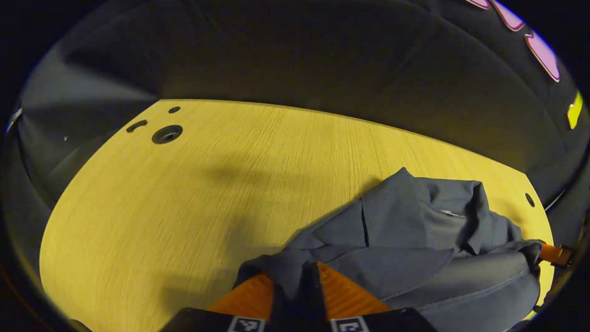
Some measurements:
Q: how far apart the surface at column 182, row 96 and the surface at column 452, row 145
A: 579 millimetres
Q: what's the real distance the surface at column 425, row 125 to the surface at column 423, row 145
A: 44 millimetres
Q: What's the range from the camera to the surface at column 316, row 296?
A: 81 millimetres
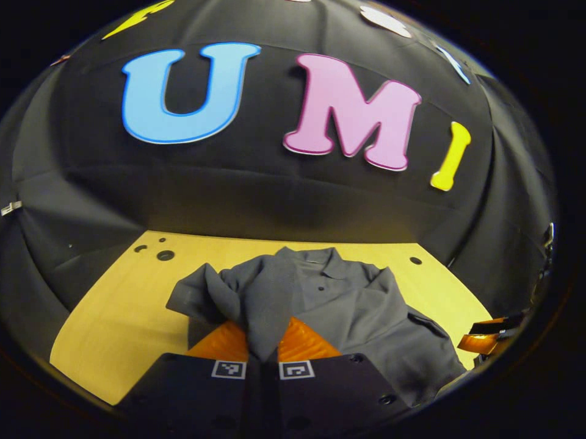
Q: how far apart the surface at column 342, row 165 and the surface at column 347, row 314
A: 410 millimetres
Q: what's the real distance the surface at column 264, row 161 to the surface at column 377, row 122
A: 326 millimetres
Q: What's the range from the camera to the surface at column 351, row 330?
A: 331 millimetres
